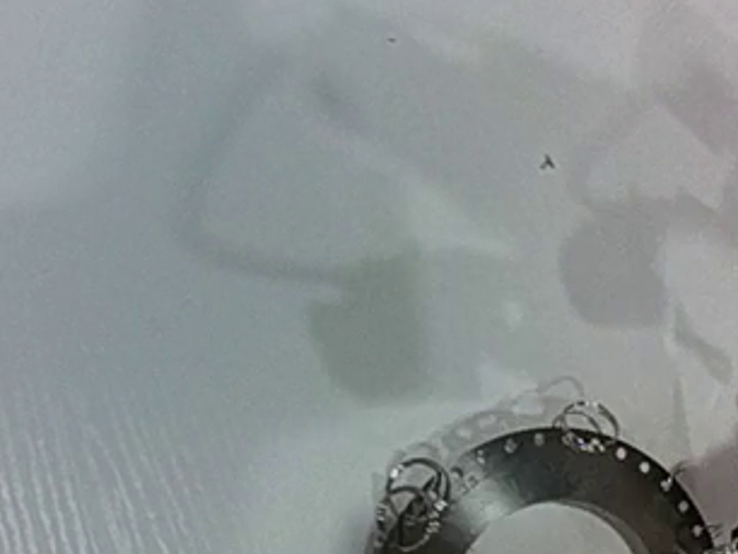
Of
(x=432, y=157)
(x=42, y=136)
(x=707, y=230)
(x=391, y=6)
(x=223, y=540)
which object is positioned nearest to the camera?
(x=223, y=540)

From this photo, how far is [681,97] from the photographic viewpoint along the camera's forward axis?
44.1 cm

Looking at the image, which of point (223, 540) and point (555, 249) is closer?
point (223, 540)

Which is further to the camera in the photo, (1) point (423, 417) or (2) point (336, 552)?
(1) point (423, 417)

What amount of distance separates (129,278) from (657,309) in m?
0.234

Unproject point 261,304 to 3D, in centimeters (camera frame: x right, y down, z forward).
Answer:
(-3.8, 1.0, 29.1)

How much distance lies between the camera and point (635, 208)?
0.387 metres

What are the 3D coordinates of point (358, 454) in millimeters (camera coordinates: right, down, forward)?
(-4, 61, 283)

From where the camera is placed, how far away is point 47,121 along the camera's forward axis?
11.22 inches

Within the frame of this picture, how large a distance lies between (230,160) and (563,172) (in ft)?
0.517

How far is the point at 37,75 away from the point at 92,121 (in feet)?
0.097

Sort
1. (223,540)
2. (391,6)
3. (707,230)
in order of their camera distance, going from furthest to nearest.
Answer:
1. (707,230)
2. (391,6)
3. (223,540)

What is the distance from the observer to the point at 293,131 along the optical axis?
32.6cm

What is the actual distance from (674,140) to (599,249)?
0.100 meters

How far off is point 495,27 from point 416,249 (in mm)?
142

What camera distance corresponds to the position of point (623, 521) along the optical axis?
0.311 metres

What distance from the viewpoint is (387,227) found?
32.5cm

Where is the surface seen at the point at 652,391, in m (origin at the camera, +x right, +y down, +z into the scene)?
(0.124, 0.050, 0.347)

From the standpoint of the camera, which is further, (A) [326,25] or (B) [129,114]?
(A) [326,25]

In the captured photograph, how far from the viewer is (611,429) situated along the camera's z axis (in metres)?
0.330

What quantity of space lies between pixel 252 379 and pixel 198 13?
0.158 metres

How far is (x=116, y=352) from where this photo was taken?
0.263m

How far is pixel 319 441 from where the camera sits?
0.279 metres
